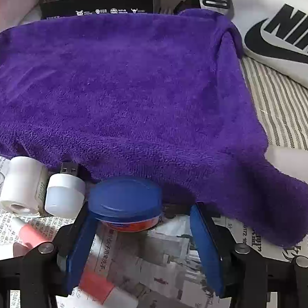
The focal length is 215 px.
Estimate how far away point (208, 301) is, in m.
0.093
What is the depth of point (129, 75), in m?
0.200
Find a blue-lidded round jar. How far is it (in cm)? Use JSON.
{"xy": [126, 202], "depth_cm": 9.5}
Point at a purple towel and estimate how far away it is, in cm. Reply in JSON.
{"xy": [104, 89], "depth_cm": 18.8}
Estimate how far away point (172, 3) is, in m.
0.343
